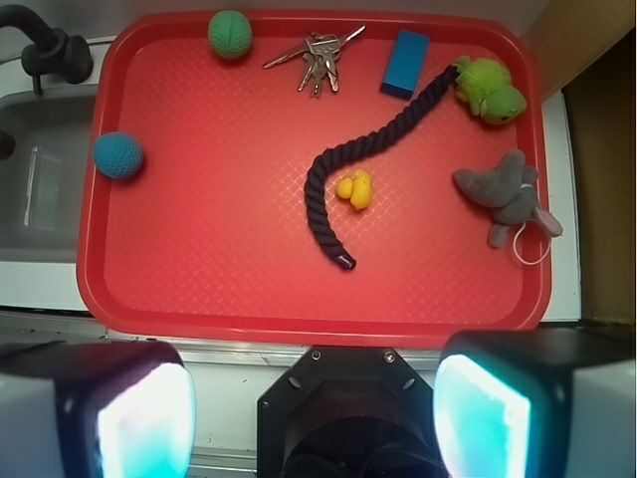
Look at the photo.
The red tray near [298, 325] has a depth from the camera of 0.288 m.
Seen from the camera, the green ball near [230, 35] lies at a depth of 0.299 m.
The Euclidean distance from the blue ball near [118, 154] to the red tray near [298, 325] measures 0.220 m.
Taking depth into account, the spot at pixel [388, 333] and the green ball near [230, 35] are 0.307 m apart.
